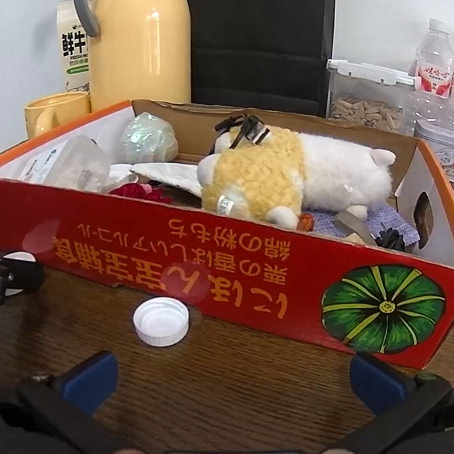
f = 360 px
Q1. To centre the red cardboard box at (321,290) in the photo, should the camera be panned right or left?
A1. Right

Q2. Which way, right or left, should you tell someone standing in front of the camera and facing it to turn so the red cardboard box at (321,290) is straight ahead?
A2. Left

